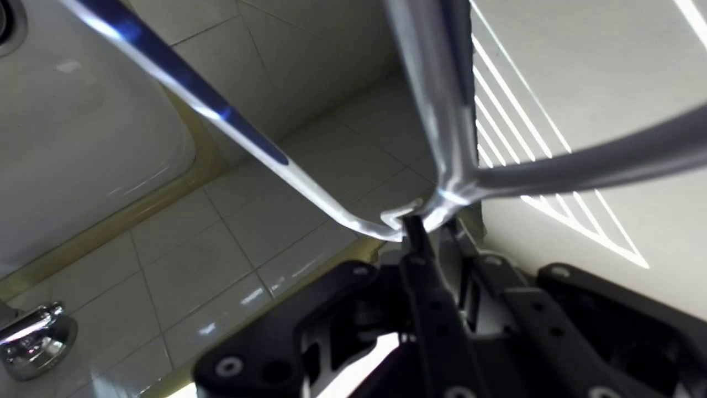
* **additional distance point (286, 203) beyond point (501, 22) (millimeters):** 276
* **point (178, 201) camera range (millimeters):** 575
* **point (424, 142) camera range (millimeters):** 526
